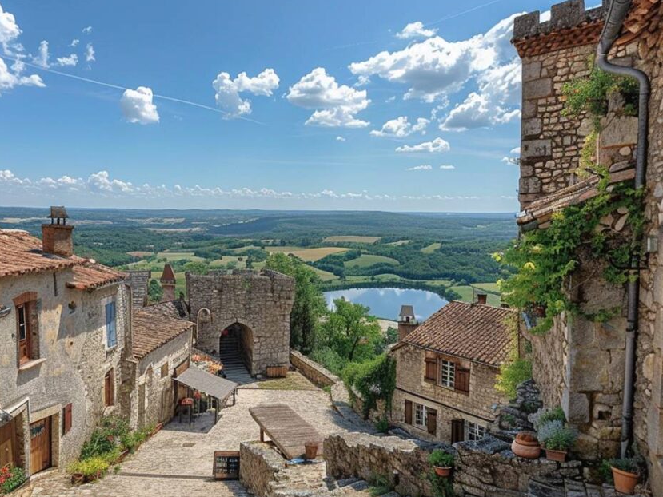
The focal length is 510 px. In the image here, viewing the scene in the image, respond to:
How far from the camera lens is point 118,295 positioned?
14.9 meters

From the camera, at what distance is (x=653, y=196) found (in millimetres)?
5216

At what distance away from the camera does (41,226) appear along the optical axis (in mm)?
11725

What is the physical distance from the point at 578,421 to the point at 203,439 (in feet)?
44.8

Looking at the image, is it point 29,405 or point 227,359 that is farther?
point 227,359

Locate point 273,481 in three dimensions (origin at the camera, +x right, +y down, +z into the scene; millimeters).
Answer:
(-1206, 4840, 10349)

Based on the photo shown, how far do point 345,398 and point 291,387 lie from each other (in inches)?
125

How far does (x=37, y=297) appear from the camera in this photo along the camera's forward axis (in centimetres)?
1055

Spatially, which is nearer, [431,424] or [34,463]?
[34,463]

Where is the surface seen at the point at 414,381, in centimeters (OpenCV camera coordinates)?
(309, 507, 1956)

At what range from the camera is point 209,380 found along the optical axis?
760 inches

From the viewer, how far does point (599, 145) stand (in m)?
6.02

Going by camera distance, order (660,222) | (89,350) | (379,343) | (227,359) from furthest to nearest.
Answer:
(379,343) > (227,359) > (89,350) > (660,222)

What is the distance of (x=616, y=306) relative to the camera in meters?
5.50

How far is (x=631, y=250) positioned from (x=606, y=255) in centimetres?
23

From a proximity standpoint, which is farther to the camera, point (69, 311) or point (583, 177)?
point (69, 311)

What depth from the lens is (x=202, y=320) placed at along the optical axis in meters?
26.1

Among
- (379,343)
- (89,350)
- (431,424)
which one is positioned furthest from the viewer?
(379,343)

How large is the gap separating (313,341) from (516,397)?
2521 cm

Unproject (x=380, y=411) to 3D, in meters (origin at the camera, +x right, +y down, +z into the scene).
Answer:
(1.94, 6.70, 20.91)

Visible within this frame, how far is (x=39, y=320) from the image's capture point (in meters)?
10.6

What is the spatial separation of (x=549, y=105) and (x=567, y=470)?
6.60 meters

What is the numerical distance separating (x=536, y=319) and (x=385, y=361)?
1330 centimetres
